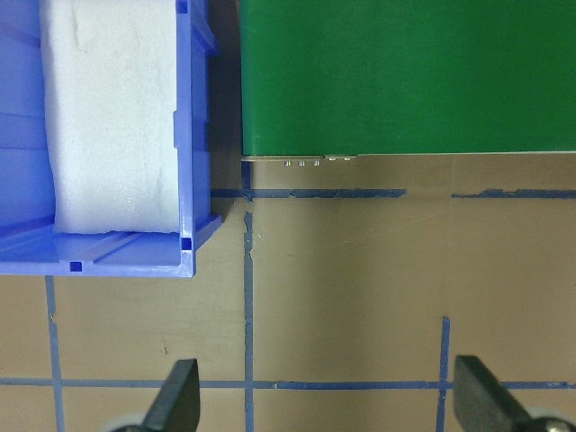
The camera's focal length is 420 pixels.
the spot at (165, 189) depth estimate: 454 mm
the spot at (464, 220) camera distance: 489 mm
depth at the spot at (79, 280): 501 mm
depth to the spot at (547, 114): 403 mm
